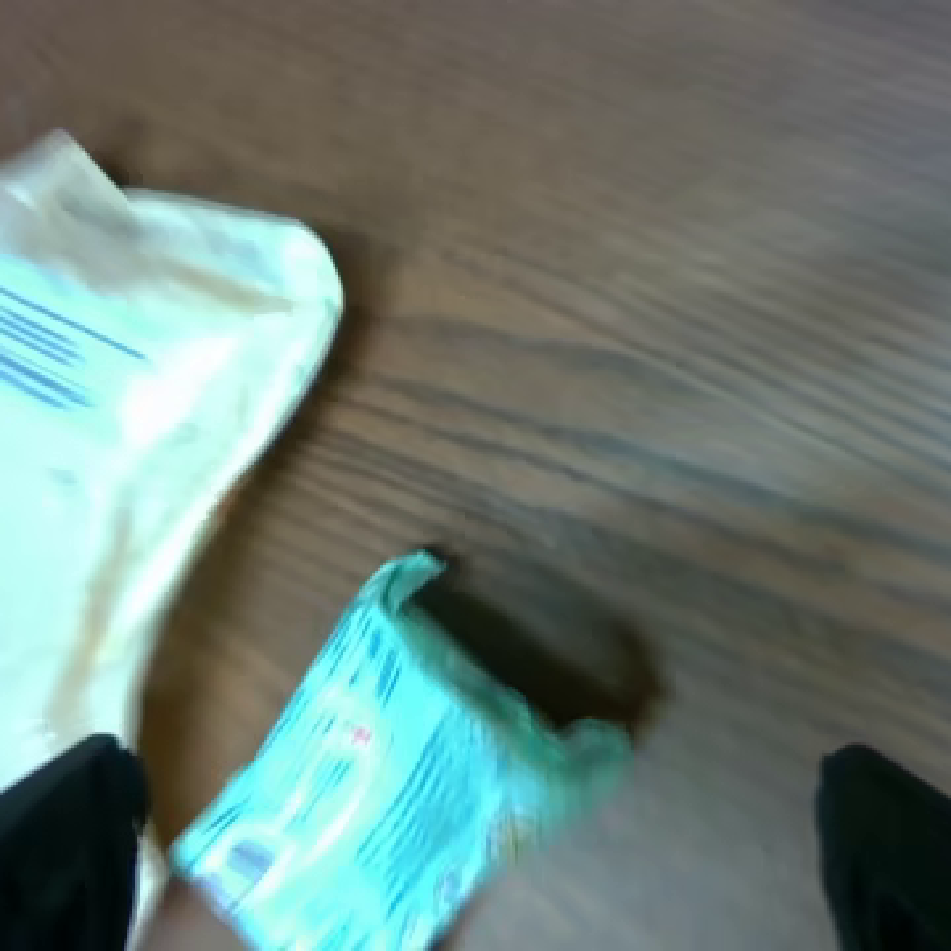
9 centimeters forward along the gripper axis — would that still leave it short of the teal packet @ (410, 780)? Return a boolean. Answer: false
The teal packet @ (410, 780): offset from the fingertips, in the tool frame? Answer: It's 0.8 inches left, 2.8 inches down and 2.9 inches forward.
